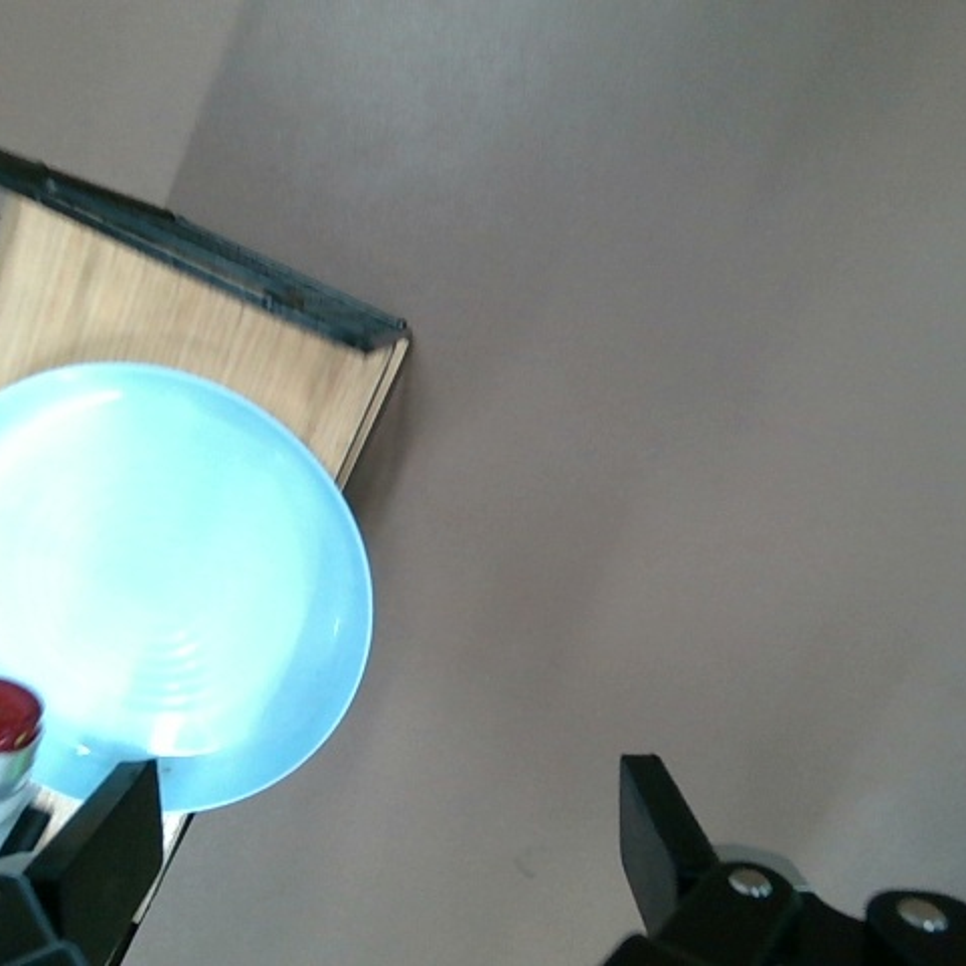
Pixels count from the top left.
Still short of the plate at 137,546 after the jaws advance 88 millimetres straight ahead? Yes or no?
Yes
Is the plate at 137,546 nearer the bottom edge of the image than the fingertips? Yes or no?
No
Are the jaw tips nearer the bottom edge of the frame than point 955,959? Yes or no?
No
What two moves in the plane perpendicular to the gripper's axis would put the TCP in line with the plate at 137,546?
107 millimetres to the left and 20 millimetres up
